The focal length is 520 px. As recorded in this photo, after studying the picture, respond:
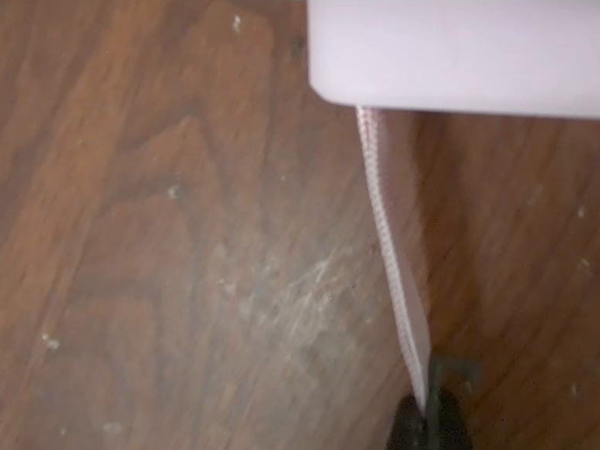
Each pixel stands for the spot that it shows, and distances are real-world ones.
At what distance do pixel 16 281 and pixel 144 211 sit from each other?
0.112ft

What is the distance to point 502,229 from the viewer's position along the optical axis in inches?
3.41

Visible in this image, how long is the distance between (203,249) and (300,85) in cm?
3.6

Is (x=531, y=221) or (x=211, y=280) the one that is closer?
(x=531, y=221)

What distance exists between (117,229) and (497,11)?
0.09 meters

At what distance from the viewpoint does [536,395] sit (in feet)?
0.30

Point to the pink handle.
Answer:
(508,59)

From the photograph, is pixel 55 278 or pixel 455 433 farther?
pixel 55 278

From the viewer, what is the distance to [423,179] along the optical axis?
90 mm

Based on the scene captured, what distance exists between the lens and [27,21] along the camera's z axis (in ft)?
0.38

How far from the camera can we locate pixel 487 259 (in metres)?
0.09

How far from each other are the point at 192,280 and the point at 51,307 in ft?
0.11

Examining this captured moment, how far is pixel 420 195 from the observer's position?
9.1cm

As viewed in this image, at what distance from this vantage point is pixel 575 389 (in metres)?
0.09

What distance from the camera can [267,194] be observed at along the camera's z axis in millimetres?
103

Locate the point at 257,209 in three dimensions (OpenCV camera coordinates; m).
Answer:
(-0.007, -0.003, 0.104)

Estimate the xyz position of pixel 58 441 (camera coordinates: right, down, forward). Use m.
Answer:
(-0.047, 0.041, 0.136)
